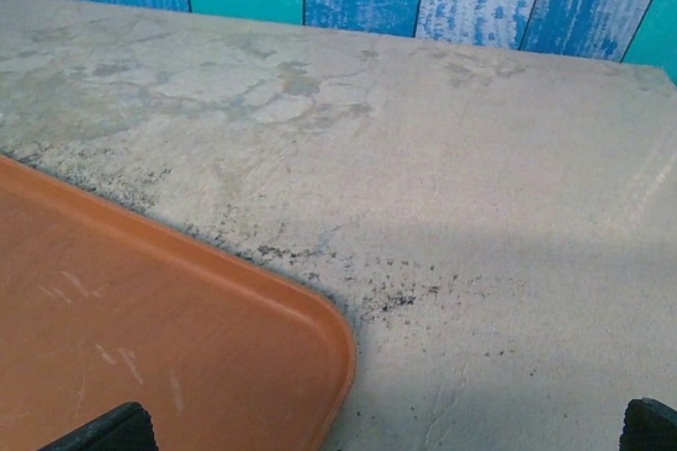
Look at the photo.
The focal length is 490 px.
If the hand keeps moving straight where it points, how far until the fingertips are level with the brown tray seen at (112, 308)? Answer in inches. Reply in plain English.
3.7 in or so.
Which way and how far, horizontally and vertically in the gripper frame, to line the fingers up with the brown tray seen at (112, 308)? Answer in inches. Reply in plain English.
It's 4.4 in to the left and 1.3 in down.
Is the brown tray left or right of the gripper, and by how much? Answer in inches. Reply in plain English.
Probably 4.4 in to the left.
